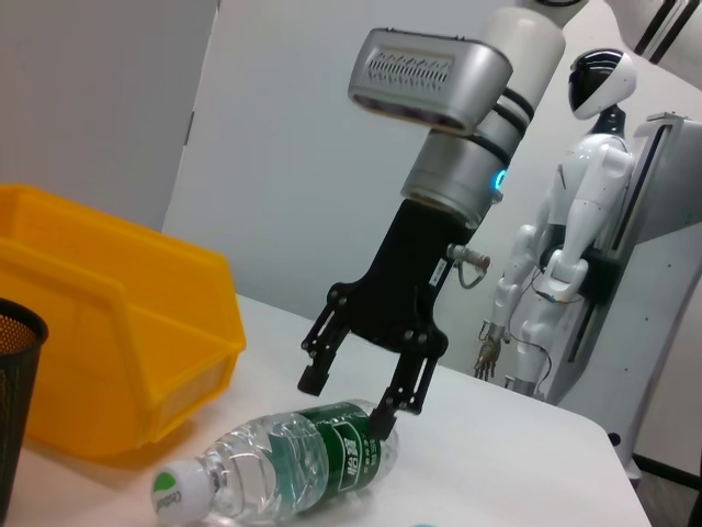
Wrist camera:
depth of the point at x=370, y=405
A. 49 centimeters
B. 84 centimeters
A
Work out how far the point at x=501, y=482 is from the camera's viewpoint.
A. 94 centimeters
B. 56 centimeters
B
Okay, how far behind the point at x=369, y=452 does the point at x=17, y=186 sit?
A. 5 centimeters
B. 8 centimeters
B
Compute the depth of the bottle at x=280, y=459 in camera coordinates.
A. 39 centimeters
B. 19 centimeters
C. 27 centimeters
D. 13 centimeters
A
What's nearer the camera in this picture, the point at x=44, y=88 or the point at x=323, y=170?
A. the point at x=44, y=88
B. the point at x=323, y=170
A
Compute the depth of the point at x=53, y=150 in camera coordinates.
A. 34 centimeters
B. 61 centimeters
B
The bottle at x=280, y=459 and the point at x=323, y=170: distance?
A. 186 centimeters
B. 102 centimeters
C. 30 centimeters
D. 56 centimeters
D
